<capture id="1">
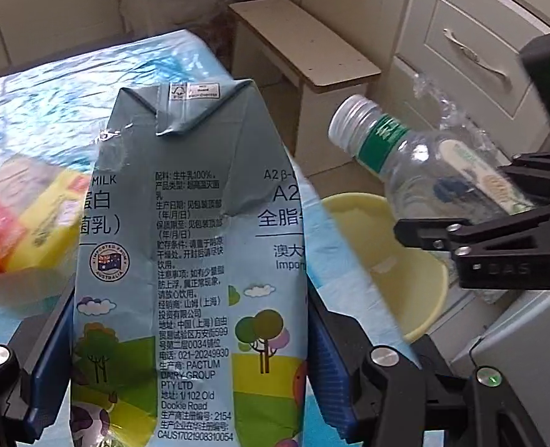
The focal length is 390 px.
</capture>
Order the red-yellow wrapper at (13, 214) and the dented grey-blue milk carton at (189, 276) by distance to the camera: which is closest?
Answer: The dented grey-blue milk carton.
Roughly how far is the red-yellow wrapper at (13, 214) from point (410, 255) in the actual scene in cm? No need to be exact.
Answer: Approximately 49 cm.
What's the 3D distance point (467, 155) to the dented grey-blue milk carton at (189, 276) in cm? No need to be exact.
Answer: Approximately 19 cm.
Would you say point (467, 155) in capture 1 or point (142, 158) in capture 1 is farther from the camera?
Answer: Point (467, 155) in capture 1.
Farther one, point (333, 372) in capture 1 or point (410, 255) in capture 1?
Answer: Point (410, 255) in capture 1.
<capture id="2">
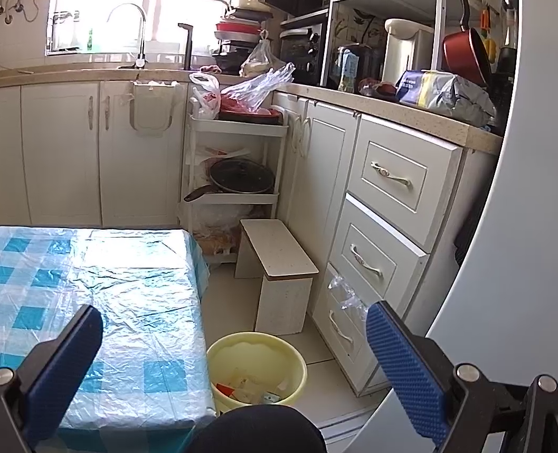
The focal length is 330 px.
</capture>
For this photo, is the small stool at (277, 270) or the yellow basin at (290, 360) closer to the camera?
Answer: The yellow basin.
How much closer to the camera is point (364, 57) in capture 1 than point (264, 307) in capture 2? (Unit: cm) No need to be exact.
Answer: 28 cm.
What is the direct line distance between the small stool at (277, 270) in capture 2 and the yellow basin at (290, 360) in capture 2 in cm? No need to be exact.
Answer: Approximately 33 cm.
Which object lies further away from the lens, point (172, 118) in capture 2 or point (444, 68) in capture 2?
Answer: Point (172, 118) in capture 2.
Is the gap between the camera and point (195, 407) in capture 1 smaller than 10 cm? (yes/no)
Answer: Yes.
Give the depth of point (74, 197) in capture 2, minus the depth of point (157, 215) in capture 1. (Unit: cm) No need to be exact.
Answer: 113 cm.
